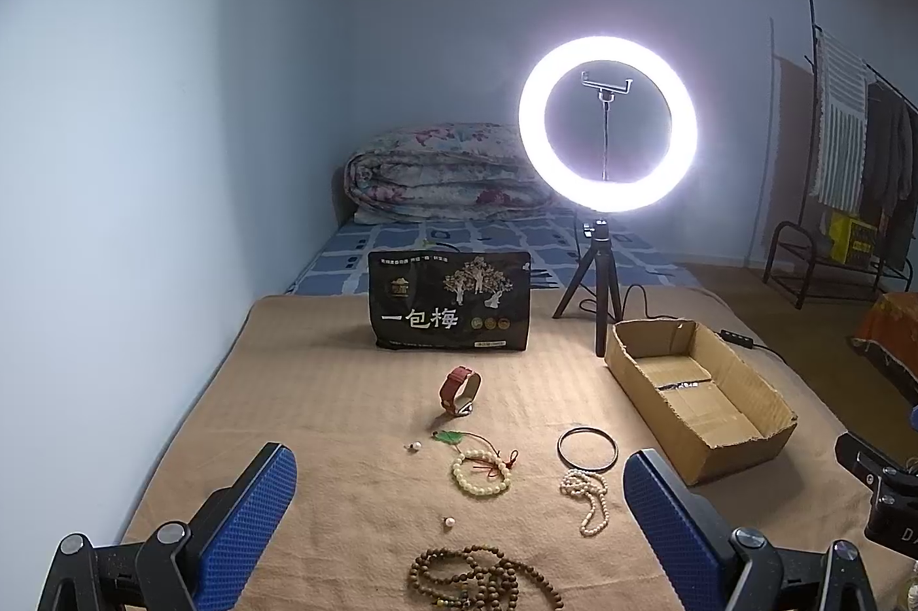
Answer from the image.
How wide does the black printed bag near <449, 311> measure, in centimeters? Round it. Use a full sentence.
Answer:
In reality, the black printed bag near <449, 311> is 14 centimeters wide.
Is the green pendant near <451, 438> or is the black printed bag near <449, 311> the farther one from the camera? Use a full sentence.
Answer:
As for the green pendant near <451, 438> and the black printed bag near <449, 311>, the farther away is the black printed bag.
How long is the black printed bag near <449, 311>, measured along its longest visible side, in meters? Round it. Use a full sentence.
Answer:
Along its longest axis, the black printed bag near <449, 311> measures 0.24 meters.
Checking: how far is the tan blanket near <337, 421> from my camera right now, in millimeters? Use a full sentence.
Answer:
The estimated depth of the tan blanket near <337, 421> from the camera is 468 millimeters.
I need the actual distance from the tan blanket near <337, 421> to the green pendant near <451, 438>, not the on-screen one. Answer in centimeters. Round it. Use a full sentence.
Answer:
The distance of the tan blanket near <337, 421> from the green pendant near <451, 438> is about 14 centimeters.
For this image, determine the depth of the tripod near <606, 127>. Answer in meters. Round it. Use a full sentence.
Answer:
Relative to the camera, the tripod near <606, 127> sits at a depth of 0.49 meters.
